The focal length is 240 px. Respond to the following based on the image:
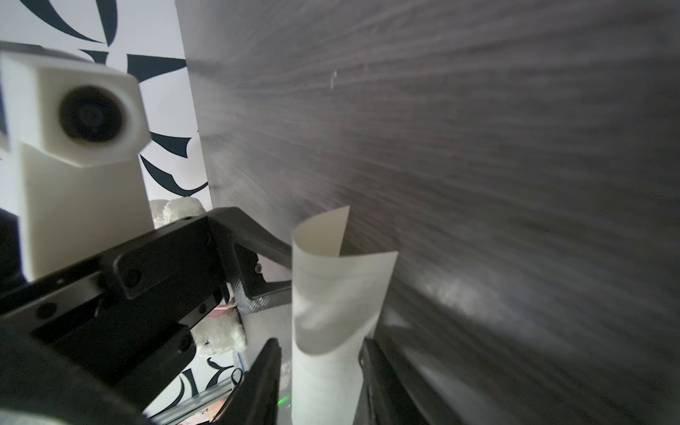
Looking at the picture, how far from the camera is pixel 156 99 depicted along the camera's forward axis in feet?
1.580

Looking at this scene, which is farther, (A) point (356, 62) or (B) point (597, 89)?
(A) point (356, 62)

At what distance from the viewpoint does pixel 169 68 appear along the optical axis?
1.568 feet

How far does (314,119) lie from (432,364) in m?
0.095

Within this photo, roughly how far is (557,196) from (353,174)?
56 mm

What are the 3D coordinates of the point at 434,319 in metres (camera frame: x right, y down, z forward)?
(0.032, 0.029, 0.070)

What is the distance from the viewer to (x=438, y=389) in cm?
7.4

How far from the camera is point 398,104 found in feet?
0.213

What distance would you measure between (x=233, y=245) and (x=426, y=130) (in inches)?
4.62

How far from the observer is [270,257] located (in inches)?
5.02

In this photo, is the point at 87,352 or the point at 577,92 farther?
the point at 87,352

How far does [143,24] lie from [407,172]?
23.94 inches

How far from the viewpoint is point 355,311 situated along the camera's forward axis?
8.6 centimetres

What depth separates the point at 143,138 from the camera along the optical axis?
0.099 meters

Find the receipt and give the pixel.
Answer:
[333,312]

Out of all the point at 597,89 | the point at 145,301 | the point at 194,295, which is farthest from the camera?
the point at 194,295

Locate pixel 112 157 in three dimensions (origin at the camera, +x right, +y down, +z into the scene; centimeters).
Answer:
(-8.3, -2.1, 9.1)

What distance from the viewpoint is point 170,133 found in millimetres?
512
